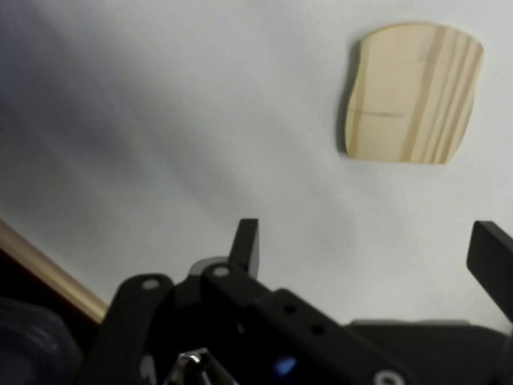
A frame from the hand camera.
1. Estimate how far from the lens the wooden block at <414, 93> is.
The wooden block at <414, 93> sits about 8.0 in away.
